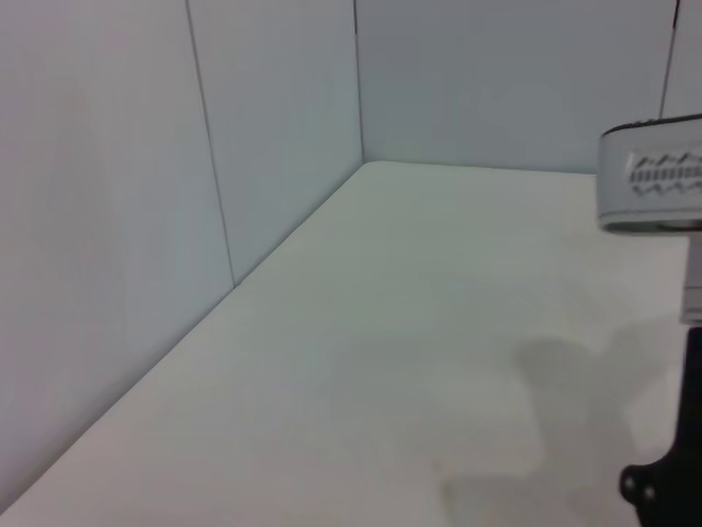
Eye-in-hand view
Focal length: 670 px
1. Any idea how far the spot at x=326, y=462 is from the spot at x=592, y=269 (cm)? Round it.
37
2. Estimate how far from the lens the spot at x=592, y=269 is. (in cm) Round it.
69
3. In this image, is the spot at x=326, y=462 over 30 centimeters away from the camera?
Yes
